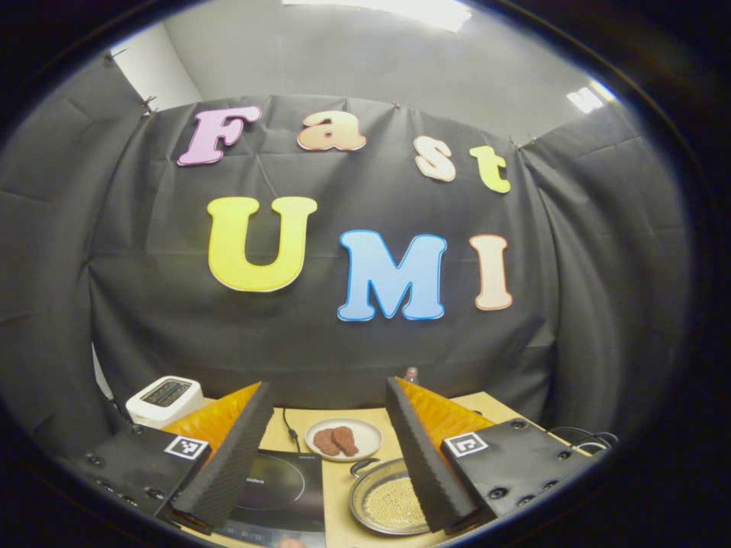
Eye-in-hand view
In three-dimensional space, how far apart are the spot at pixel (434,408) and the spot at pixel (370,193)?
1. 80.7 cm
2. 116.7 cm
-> 1. 80.7 cm
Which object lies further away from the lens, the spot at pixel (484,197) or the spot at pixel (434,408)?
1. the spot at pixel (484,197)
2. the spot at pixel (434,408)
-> 1. the spot at pixel (484,197)
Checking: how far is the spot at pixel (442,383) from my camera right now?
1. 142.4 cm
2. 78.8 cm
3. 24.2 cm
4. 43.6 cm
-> 2. 78.8 cm
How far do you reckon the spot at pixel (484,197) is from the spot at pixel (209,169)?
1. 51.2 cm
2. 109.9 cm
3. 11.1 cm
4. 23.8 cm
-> 2. 109.9 cm
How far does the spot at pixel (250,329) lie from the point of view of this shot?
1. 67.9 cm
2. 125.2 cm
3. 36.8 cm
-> 1. 67.9 cm
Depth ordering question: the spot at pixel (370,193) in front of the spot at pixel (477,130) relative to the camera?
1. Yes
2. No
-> 1. Yes
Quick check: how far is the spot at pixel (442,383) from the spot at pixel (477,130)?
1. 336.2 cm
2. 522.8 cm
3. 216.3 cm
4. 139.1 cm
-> 4. 139.1 cm
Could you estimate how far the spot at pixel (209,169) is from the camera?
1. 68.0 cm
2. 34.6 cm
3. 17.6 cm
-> 1. 68.0 cm
